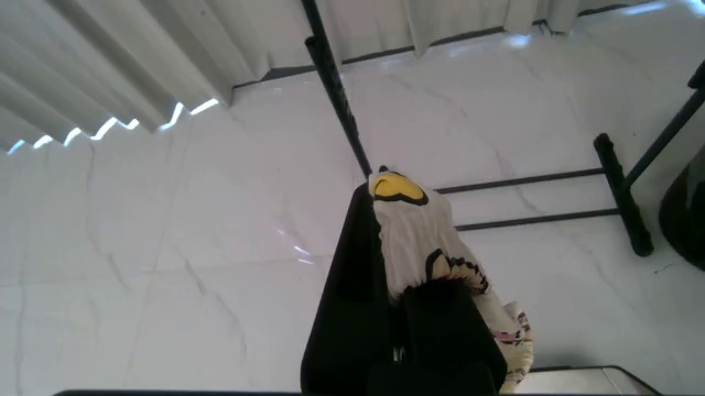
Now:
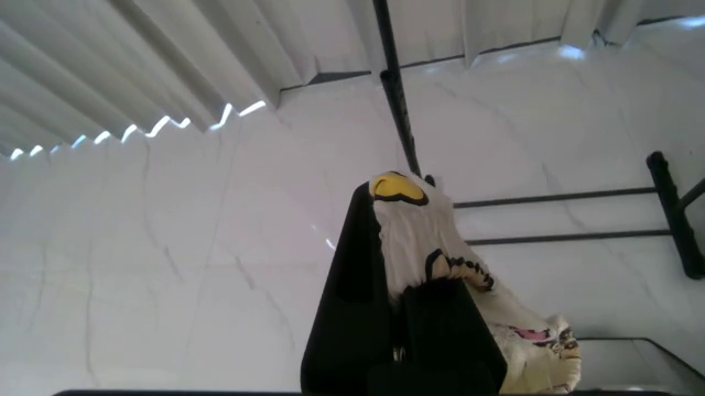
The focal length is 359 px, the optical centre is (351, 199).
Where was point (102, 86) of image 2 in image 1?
[37, 84]
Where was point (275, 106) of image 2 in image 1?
[228, 103]
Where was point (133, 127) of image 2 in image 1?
[77, 130]
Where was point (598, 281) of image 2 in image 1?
[553, 263]
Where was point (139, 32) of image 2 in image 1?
[71, 23]
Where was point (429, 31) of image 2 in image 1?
[379, 22]
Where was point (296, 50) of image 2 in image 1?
[247, 44]
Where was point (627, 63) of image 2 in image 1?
[572, 51]
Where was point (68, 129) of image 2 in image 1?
[5, 134]
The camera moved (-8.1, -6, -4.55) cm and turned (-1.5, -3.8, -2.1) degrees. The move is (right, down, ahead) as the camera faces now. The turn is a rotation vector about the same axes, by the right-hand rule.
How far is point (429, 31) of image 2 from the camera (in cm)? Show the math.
Same point in image 1: (379, 22)
Lens distortion: small
Corrected for the turn = (379, 22) rotated by (1.5, 3.8, 2.1) degrees = (410, 10)
Shift in y = 10 - 31 = -21 px
Pixels from centre = 10 - 199 = -189 px
Depth = (focal length * move down - pixels from centre * move ahead) / shift = (359 * (-6) - (-189) * (-4.55)) / (-21) = (-2154 - 859.95) / (-21) = -3013.95 / (-21) = 143.5 cm
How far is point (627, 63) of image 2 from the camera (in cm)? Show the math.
Same point in image 1: (572, 51)
Lens distortion: small
Corrected for the turn = (572, 51) rotated by (1.5, 3.8, 2.1) degrees = (615, 42)
Shift in y = 42 - 63 = -21 px
Pixels from centre = 42 - 199 = -157 px
Depth = (focal length * move down - pixels from centre * move ahead) / shift = (359 * (-6) - (-157) * (-4.55)) / (-21) = (-2154 - 714.35) / (-21) = -2868.35 / (-21) = 136.6 cm
